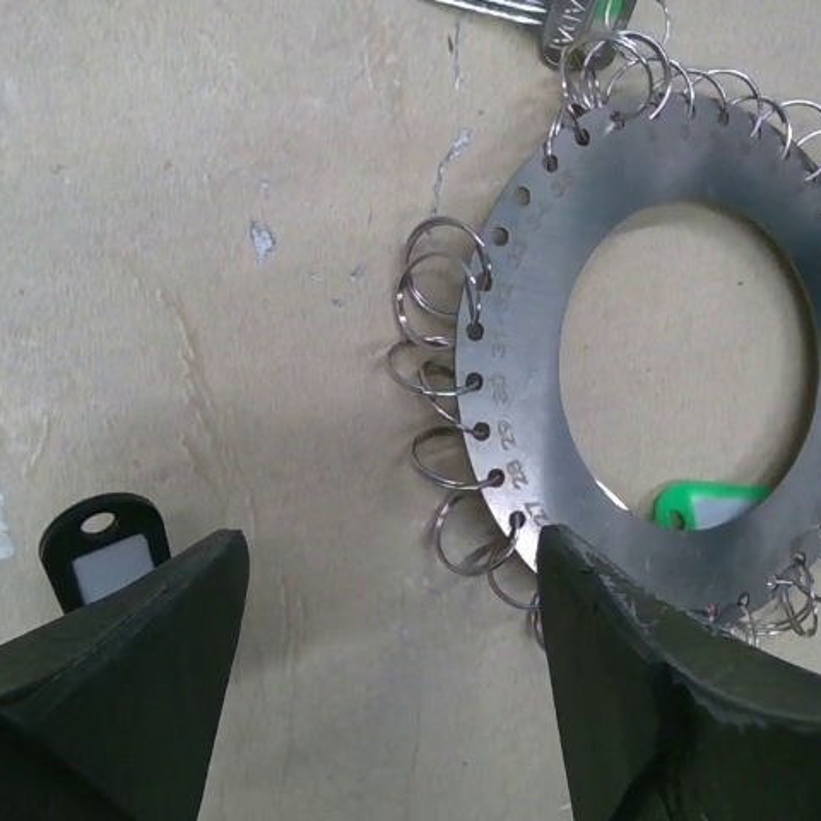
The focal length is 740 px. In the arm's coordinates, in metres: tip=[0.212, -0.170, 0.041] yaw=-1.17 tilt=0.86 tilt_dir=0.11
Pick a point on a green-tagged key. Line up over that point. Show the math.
Green-tagged key: pixel (700, 505)
Spot straight below the gripper: (358, 519)
Offset right in the picture ≈ 0.094 m
Offset up in the picture ≈ -0.001 m
Picture right, in the arm's axes = (cos(yaw), sin(yaw)) = (cos(-1.17), sin(-1.17)) = (0.390, -0.921)
Picture up, in the arm's axes = (-sin(yaw), cos(yaw)) = (0.921, 0.390)
Move = offset right * picture right + offset up * picture up = 0.094 * (0.390, -0.921) + (-0.001) * (0.921, 0.390) = (0.036, -0.087) m
Goal = tip + move = (0.212, -0.170) + (0.036, -0.087) = (0.248, -0.257) m
Length of the move = sqrt(0.036^2 + (-0.087)^2) = 0.094 m
Lined up before moving (within 0.02 m)? 0.094 >= 0.02, so no
